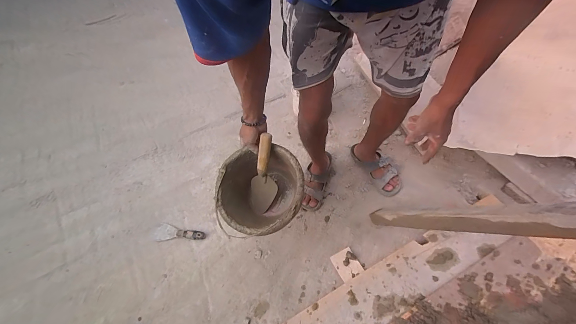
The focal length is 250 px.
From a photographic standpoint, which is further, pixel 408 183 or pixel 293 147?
pixel 293 147

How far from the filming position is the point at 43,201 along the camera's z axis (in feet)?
3.31

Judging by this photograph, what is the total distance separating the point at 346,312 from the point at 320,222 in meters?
0.30

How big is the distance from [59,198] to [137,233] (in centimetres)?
37.8

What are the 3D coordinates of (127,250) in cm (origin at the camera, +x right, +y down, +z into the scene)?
(-58.3, 32.3, 92.1)

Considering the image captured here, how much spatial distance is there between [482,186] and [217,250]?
0.96 metres

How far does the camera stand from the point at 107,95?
48.86 inches

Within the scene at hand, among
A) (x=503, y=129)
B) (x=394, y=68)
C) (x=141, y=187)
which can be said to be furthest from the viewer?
(x=141, y=187)

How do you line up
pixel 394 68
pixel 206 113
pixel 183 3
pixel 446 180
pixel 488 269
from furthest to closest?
pixel 206 113, pixel 446 180, pixel 488 269, pixel 394 68, pixel 183 3

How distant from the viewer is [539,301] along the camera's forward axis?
0.63m

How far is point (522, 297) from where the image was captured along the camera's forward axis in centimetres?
64.8

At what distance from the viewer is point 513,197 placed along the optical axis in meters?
0.80

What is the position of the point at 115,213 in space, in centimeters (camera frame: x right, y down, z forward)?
(-66.1, 19.8, 97.2)

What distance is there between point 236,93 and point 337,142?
0.52 metres

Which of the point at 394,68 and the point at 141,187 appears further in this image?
the point at 141,187

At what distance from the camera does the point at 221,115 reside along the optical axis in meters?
1.16

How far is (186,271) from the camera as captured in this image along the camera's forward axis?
2.911 feet

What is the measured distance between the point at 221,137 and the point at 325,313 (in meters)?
0.78

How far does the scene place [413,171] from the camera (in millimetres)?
994

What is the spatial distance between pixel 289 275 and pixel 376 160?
53.1cm

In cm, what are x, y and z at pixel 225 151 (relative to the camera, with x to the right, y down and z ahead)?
(-27.1, -4.3, 108.9)

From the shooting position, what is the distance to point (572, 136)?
2.284ft

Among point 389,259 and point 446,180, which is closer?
point 389,259
